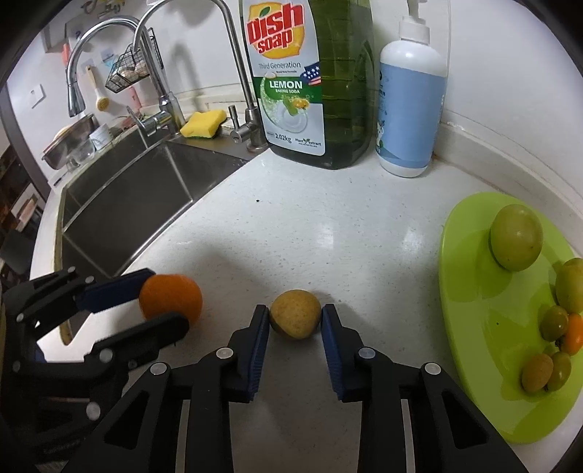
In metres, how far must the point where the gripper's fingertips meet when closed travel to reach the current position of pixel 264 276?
0.038

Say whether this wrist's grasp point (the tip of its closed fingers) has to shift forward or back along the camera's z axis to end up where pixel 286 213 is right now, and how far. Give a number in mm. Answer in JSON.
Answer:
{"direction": "forward", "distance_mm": 58}

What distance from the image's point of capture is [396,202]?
18.2 cm

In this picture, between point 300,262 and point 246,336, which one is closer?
point 246,336

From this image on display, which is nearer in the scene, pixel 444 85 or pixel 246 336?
pixel 246 336

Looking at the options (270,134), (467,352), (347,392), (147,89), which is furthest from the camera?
(147,89)

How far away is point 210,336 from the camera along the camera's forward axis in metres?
0.131

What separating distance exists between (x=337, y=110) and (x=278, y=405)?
0.715 feet

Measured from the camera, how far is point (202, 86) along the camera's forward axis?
38.9 cm

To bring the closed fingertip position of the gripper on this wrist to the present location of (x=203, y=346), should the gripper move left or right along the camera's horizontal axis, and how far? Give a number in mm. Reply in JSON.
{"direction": "left", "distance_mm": 60}

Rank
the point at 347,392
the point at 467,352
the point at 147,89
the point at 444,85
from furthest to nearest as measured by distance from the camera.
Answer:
the point at 147,89 → the point at 444,85 → the point at 467,352 → the point at 347,392

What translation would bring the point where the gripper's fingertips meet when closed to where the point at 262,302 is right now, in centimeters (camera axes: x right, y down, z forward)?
(-2.2, -0.2, 1.3)

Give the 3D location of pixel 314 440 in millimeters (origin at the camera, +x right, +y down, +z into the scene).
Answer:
(11, 103, 88)

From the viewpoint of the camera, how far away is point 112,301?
104mm

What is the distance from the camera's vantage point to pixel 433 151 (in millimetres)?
219

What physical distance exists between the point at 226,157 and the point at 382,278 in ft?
0.924

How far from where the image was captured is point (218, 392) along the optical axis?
5.8 centimetres

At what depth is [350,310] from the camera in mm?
132

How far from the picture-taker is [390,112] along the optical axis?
0.506ft

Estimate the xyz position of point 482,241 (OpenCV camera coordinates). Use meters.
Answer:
(0.150, -0.007, 0.132)

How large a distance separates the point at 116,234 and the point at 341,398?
571 millimetres

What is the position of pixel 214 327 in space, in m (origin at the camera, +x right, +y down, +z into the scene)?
(-0.053, 0.051, 0.135)

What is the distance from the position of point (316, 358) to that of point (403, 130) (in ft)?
0.624

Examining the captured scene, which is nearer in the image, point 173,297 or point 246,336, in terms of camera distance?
point 246,336

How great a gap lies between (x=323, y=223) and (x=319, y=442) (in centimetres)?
15.3

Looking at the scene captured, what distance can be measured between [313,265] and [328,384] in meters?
0.079

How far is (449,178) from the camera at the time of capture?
197 millimetres
